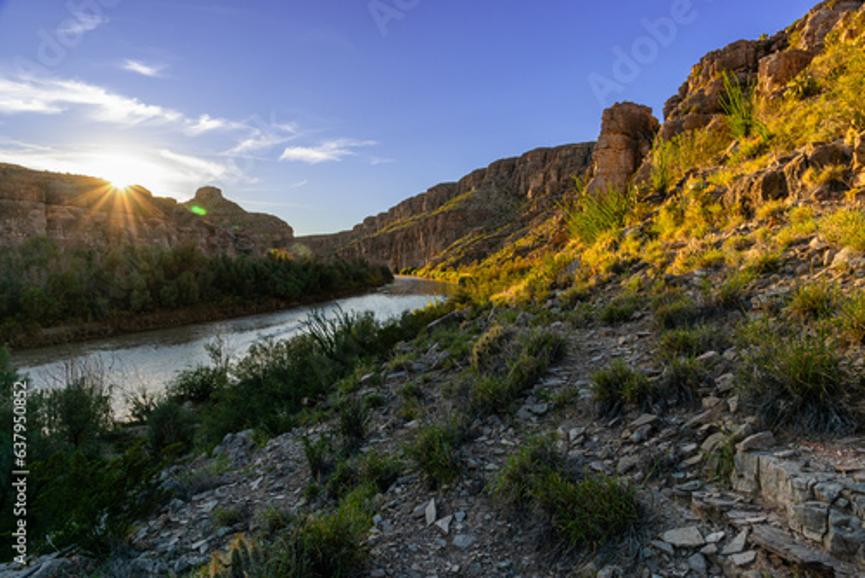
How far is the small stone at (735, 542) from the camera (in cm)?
201.5
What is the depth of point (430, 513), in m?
3.133
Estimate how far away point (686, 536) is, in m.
2.166
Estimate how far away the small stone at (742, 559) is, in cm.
193.0
